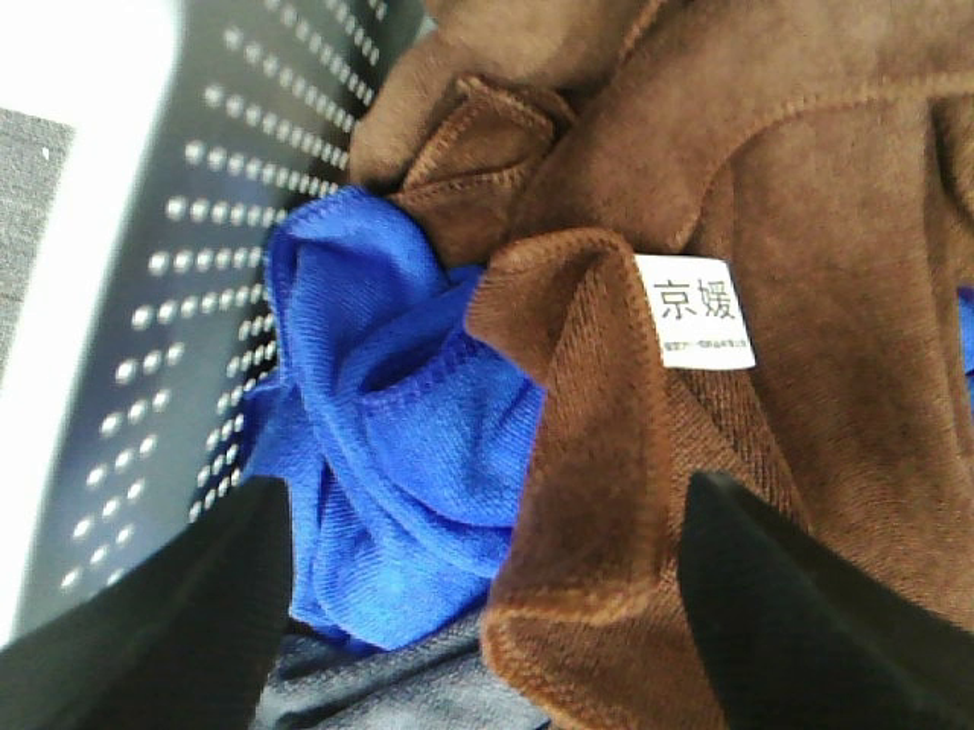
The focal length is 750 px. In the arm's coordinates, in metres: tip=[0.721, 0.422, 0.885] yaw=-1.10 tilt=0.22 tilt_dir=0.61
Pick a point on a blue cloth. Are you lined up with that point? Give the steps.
Blue cloth: at (396, 396)
Where the gripper would land: (486, 417)
Gap right in the image ≈ -0.021 m
Gap up in the image ≈ 0.008 m
Image right, in the arm's axes = (cos(yaw), sin(yaw)) = (cos(-1.10), sin(-1.10)) = (0.454, -0.891)
Image up, in the arm's axes = (-sin(yaw), cos(yaw)) = (0.891, 0.454)
Move = gap right × image right + gap up × image up = -0.021 × (0.454, -0.891) + 0.008 × (0.891, 0.454) = (-0.002, 0.022) m
New position = tip + move = (0.721, 0.422) + (-0.002, 0.022) = (0.719, 0.444) m
Distance to move = √((-0.002)² + 0.022²) = 0.022 m
Lined up (within 0.02 m)? 0.022 ≥ 0.02, so no
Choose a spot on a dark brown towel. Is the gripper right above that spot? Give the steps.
Dark brown towel: at (746, 169)
Where the gripper would land: (486, 417)
Gap right in the image ≈ 0.061 m
Gap up in the image ≈ 0.063 m
Image right, in the arm's axes = (cos(yaw), sin(yaw)) = (cos(-1.10), sin(-1.10)) = (0.454, -0.891)
Image up, in the arm's axes = (-sin(yaw), cos(yaw)) = (0.891, 0.454)
Move = gap right × image right + gap up × image up = 0.061 × (0.454, -0.891) + 0.063 × (0.891, 0.454) = (0.084, -0.026) m
New position = tip + move = (0.721, 0.422) + (0.084, -0.026) = (0.805, 0.396) m
Distance to move = √(0.084² + (-0.026)²) = 0.088 m
Lined up (within 0.02 m)? 0.088 ≥ 0.02, so no
